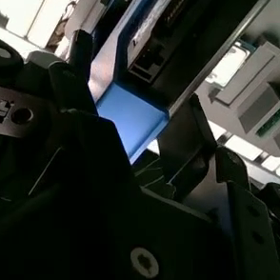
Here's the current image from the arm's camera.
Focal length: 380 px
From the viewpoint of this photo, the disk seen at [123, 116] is 11.8 centimetres away.
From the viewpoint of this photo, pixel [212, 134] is 13.7 centimetres away.
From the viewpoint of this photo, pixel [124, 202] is 7.7 centimetres away.
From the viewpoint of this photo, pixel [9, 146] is 10.6 centimetres away.
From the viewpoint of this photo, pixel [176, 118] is 14.7 centimetres away.
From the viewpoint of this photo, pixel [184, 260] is 8.1 centimetres away.
